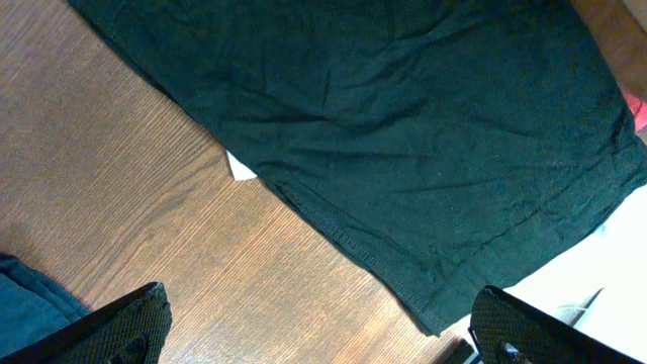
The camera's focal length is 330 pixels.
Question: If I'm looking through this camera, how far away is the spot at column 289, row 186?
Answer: 30 cm

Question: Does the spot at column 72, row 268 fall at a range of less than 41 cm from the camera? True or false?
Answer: true

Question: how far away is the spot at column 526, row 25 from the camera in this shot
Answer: 31 cm

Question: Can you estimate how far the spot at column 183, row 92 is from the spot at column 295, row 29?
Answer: 11 cm

